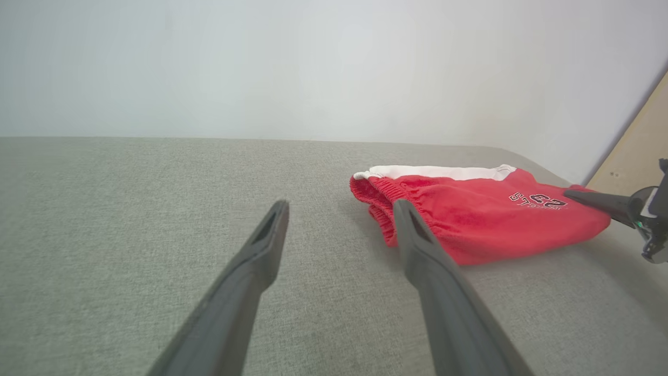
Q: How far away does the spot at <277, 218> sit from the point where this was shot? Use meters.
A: That's 0.096m.
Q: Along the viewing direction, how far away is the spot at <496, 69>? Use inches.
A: Roughly 26.8in.
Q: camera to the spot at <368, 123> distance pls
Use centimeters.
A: Roughly 65.1cm.
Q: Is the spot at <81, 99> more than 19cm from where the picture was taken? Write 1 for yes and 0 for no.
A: 1
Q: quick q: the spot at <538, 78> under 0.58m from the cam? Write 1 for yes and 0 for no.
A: 0
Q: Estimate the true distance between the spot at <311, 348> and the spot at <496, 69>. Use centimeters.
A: ~79.7cm
